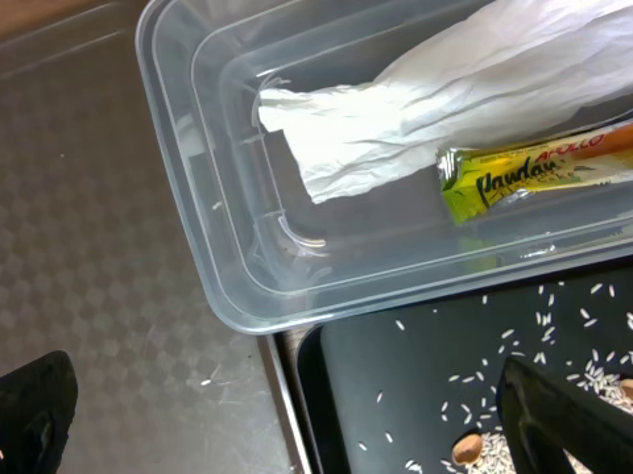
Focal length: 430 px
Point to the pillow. The camera can't see the pillow from here.
